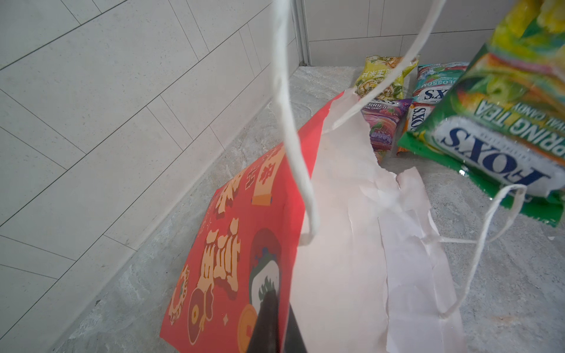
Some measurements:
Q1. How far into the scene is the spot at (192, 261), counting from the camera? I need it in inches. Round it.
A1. 9

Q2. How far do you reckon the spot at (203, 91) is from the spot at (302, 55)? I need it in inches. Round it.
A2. 18

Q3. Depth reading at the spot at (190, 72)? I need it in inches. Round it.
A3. 18

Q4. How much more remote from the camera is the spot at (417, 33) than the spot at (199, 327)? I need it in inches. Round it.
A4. 15

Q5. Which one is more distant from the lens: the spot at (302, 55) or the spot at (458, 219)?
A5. spot at (302, 55)

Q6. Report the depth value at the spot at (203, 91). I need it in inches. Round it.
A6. 20

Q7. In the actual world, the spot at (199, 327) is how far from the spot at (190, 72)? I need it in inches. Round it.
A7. 19

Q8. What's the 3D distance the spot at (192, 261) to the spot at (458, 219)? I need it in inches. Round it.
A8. 15

